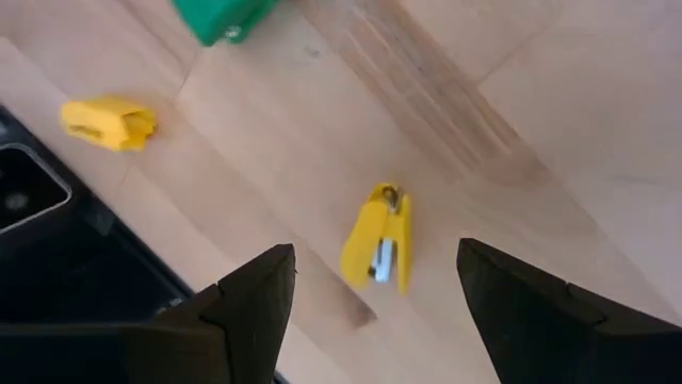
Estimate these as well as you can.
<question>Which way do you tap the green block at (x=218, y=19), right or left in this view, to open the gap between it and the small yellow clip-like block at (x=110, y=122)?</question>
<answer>Right</answer>
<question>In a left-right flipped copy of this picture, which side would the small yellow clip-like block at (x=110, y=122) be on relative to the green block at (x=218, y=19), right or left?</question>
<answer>Right</answer>
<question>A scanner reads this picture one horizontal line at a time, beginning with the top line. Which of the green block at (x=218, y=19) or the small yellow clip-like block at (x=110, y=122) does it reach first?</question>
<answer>The green block</answer>
